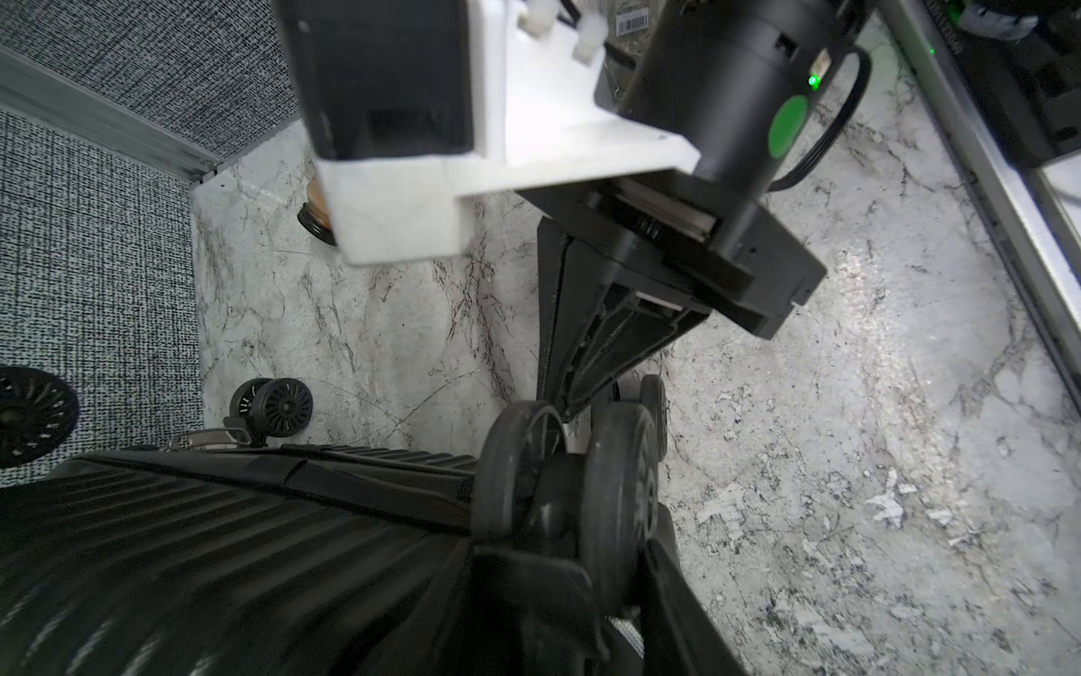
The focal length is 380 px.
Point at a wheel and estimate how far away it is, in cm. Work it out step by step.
Location: (523, 440)
Edge pixels: (472, 533), (548, 405)
Size in the image = sqrt((548 - 472)^2 + (533 - 405)^2) = 149 px
Real size ≈ 3.4 cm
Distance from the camera = focal length * real size / size in the image = 380 * 3.4 / 149 = 8.7 cm
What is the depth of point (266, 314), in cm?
39.4
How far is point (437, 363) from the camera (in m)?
0.311
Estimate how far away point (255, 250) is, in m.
0.418
